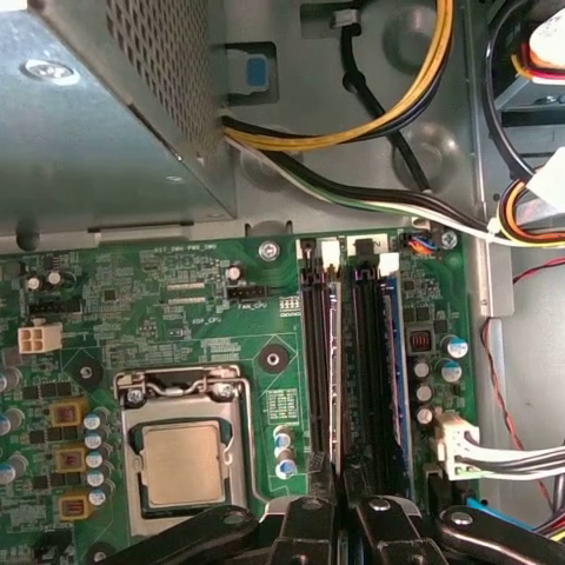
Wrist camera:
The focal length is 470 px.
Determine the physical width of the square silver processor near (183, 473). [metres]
I'd put it at 0.03 metres.
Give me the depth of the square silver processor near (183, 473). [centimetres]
I'd estimate 18 centimetres.
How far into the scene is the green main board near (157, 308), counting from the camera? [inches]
Close to 7 inches.
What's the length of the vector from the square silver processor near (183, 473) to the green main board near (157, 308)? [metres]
Just about 0.07 metres.
